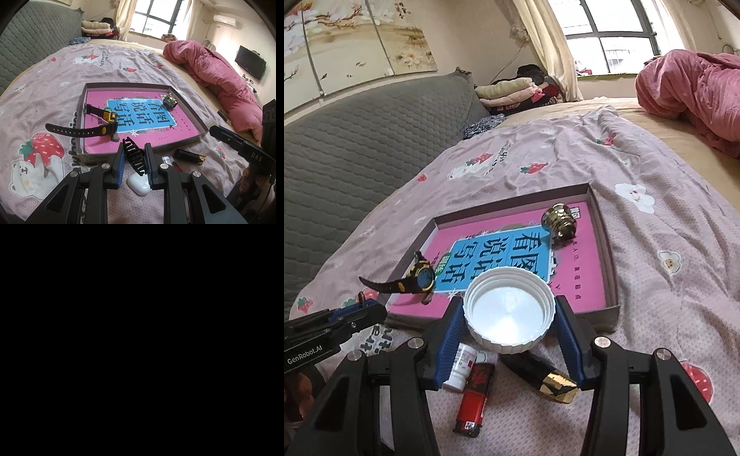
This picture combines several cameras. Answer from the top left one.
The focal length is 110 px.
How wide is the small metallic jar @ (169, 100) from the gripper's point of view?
4.2cm
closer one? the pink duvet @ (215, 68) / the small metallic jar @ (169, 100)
The small metallic jar
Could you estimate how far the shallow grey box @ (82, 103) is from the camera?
23.3cm
